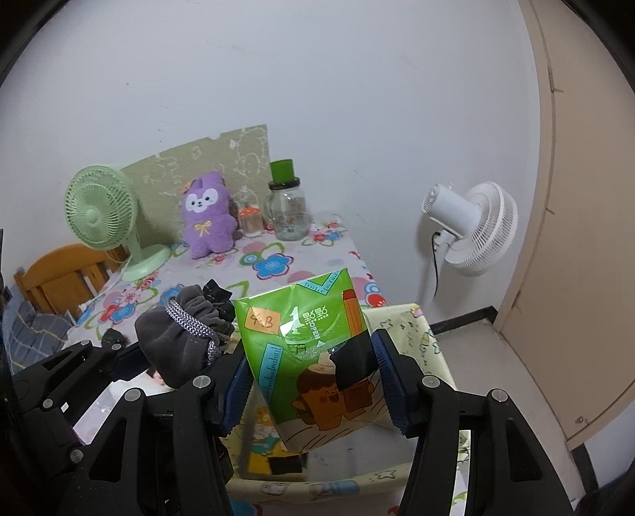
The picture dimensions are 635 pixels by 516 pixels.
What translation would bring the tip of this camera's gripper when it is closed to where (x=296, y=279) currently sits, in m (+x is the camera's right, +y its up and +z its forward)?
(-0.036, 0.023, 0.311)

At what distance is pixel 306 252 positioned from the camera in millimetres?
521

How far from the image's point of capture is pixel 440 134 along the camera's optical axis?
23.10 inches

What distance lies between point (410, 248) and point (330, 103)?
53.3cm

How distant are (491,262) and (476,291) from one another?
59.3 cm

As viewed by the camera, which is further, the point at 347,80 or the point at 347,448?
the point at 347,80

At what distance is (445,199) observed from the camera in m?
0.539

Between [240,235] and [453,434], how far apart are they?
2.133ft

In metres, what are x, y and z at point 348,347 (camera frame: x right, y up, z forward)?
(0.013, -0.030, 0.093)

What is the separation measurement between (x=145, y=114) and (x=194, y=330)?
2.307 ft

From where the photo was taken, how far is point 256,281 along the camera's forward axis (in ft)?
1.471

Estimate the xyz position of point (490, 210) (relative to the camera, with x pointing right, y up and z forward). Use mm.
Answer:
(449, 158, 495)

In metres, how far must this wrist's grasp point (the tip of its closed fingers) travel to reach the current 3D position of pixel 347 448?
0.148

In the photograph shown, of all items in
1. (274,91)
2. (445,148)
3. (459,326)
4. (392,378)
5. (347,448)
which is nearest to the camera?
(392,378)

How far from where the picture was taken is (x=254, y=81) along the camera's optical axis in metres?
0.466

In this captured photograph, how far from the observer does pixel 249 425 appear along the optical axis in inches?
7.81

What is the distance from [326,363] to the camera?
0.294ft

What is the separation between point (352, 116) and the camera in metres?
0.550

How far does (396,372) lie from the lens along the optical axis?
0.082 meters

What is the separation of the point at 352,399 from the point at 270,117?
642 mm

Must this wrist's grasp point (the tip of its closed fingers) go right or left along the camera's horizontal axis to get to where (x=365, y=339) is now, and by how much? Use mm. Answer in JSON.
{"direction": "right", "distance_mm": 19}

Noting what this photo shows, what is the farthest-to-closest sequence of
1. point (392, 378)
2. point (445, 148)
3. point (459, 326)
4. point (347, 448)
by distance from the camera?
point (459, 326), point (445, 148), point (347, 448), point (392, 378)

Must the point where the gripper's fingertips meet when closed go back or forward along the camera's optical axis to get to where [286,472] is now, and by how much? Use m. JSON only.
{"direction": "forward", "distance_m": 0.024}

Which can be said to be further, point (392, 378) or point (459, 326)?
point (459, 326)

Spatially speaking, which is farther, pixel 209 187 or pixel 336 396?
pixel 209 187

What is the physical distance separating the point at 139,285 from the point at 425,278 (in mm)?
950

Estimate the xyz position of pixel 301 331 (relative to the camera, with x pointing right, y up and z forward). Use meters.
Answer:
(-0.006, -0.023, 0.093)
